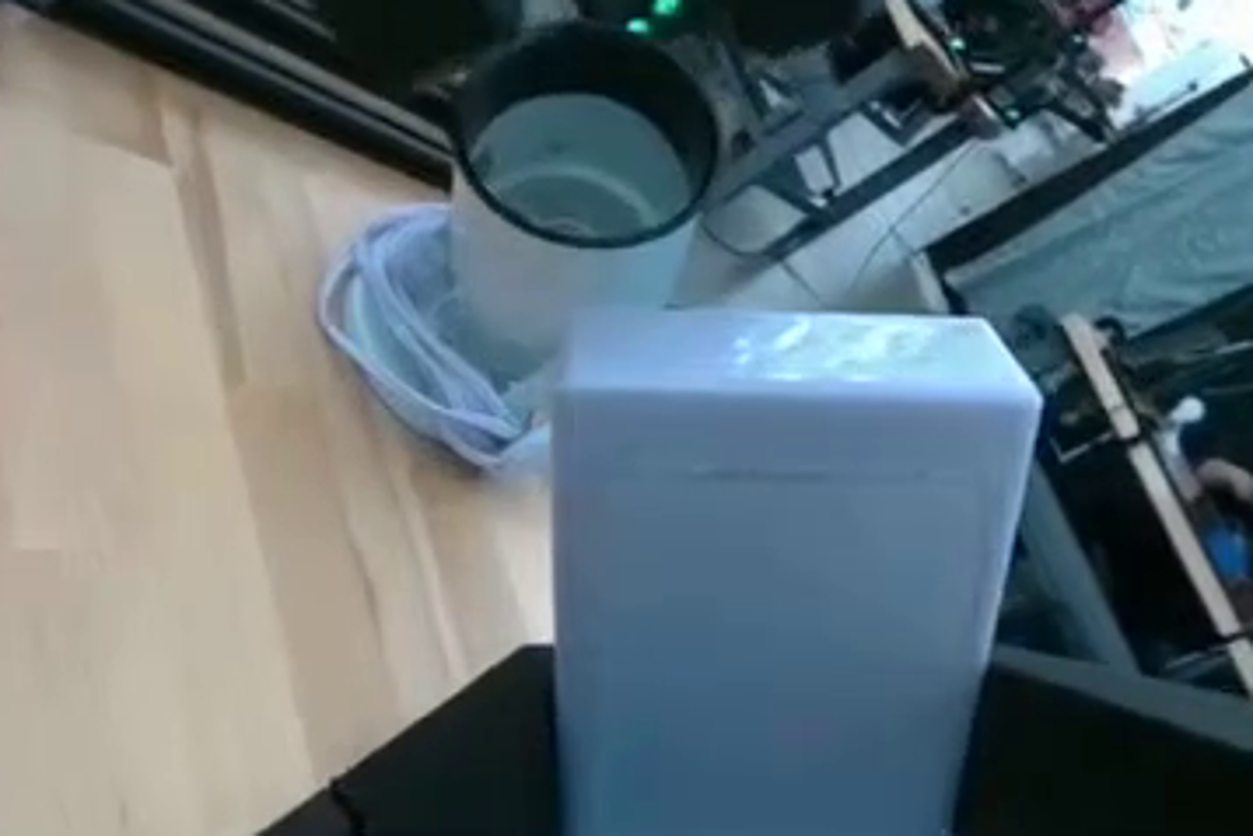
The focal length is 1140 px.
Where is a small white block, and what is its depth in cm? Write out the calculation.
Position in the image: (785, 627)
Edges: (554, 643), (992, 643)
Size in the image = 992 − 554 = 438 px
Actual size ≈ 3.5 cm
Distance = focal length × actual size ÷ size in the image = 1140 × 3.5 ÷ 438 = 9.1 cm
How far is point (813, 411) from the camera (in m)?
0.082
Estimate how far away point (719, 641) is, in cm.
9.1
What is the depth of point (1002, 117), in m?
3.557
